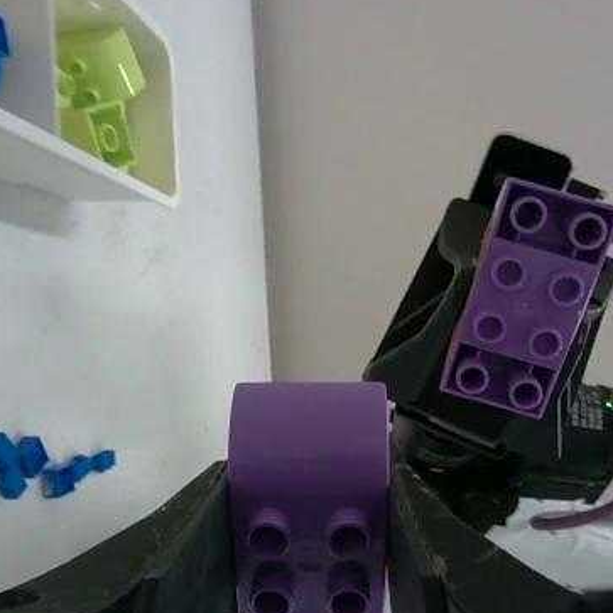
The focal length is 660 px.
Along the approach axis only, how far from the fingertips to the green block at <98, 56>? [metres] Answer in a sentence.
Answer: The forward distance from the fingertips along the gripper's pointing direction to the green block at <98, 56> is 0.270 metres.
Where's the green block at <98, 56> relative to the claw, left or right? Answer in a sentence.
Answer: In this image, the green block at <98, 56> sits on the gripper's left.
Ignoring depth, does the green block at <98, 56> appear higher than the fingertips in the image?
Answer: Yes.
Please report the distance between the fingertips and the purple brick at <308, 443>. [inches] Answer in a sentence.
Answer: The Euclidean distance from the gripper fingertips to the purple brick at <308, 443> is 0.8 inches.
